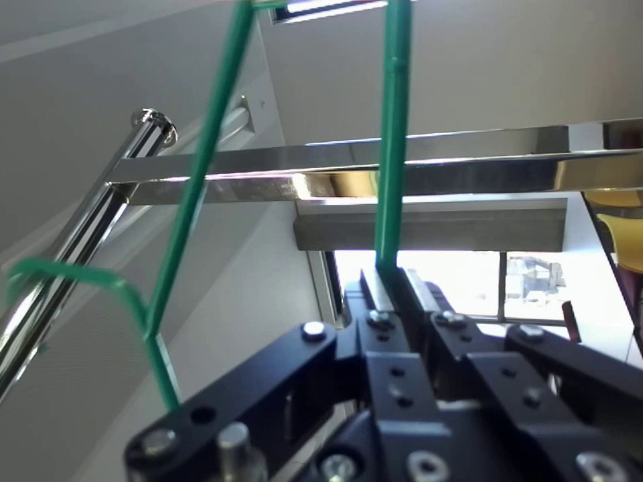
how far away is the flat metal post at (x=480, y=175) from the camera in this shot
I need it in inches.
The flat metal post at (x=480, y=175) sits about 9.1 in away.
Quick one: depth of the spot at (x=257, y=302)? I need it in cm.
Looks like 306.1 cm.
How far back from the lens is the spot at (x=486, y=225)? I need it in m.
Close to 3.623 m.
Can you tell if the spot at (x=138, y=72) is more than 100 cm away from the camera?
yes
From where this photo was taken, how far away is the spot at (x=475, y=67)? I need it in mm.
3106 mm or so.
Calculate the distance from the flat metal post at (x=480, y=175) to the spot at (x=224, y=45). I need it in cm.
About 212.3 cm.
